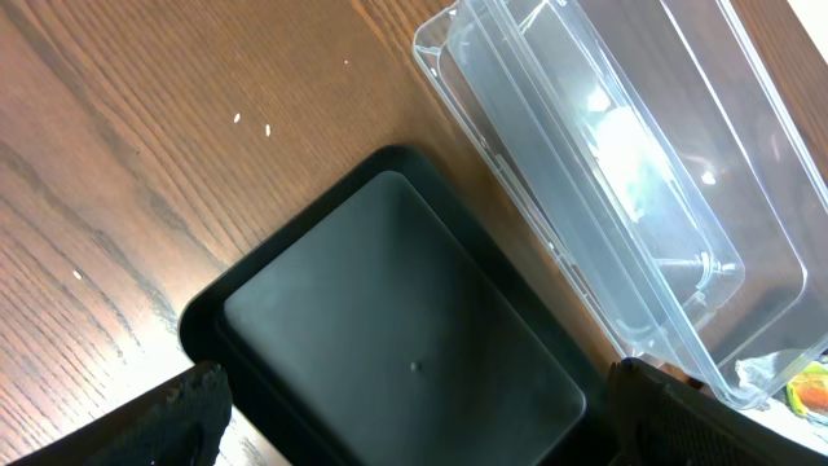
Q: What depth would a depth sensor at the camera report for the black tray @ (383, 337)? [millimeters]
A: 301 mm
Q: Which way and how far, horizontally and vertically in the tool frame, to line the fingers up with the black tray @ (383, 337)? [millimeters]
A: 23 mm left and 127 mm down
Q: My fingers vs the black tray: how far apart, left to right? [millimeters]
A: 23 mm left
